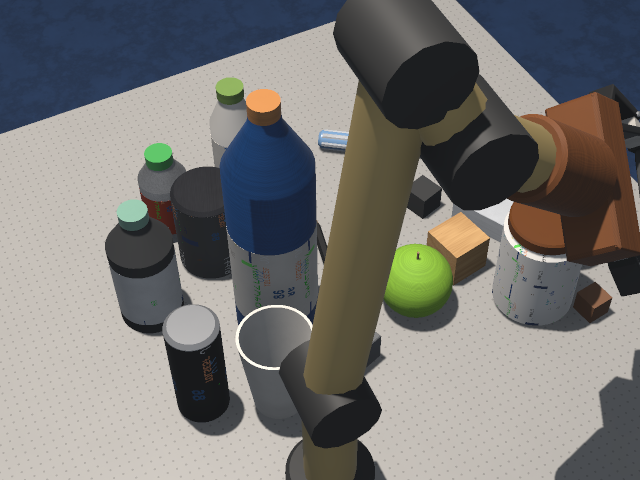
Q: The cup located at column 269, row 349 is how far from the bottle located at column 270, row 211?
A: 0.174 m.
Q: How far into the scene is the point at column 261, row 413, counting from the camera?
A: 1.077 m.
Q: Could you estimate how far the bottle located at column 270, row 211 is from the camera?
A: 0.963 m.
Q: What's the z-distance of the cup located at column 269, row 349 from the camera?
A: 1.072 m.
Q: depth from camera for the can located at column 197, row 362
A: 0.986 m.
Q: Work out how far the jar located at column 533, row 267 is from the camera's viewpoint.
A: 1.068 m.
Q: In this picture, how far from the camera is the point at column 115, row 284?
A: 1.101 m.
